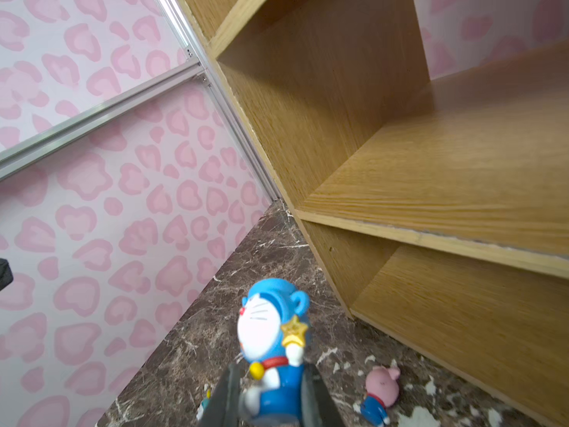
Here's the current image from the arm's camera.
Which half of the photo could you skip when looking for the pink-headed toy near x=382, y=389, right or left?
Left.
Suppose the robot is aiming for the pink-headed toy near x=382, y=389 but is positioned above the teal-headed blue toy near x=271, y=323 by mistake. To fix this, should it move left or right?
Right.
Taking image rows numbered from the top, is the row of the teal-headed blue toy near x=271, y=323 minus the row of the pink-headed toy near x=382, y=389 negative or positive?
Negative.
